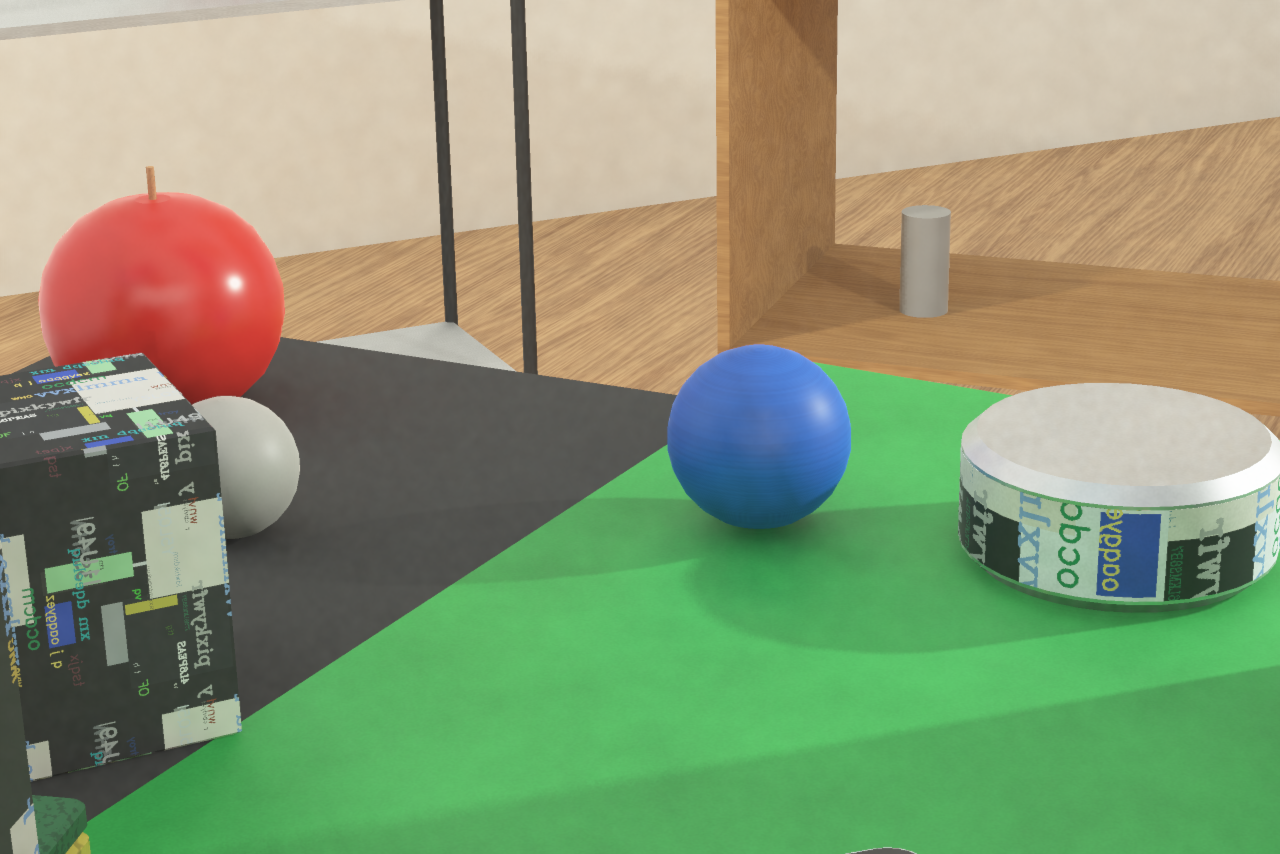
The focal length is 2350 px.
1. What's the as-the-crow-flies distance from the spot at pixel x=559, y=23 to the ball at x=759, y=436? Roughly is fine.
2577 mm
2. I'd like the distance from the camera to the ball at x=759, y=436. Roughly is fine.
627 mm
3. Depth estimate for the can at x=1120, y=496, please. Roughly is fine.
590 mm
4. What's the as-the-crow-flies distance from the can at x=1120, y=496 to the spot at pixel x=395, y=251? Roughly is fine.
2557 mm
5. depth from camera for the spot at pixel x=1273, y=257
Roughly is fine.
3002 mm
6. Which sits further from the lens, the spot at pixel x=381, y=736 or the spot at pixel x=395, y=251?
the spot at pixel x=395, y=251
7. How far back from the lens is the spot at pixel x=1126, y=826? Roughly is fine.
504 mm
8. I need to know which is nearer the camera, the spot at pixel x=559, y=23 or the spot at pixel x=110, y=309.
the spot at pixel x=110, y=309
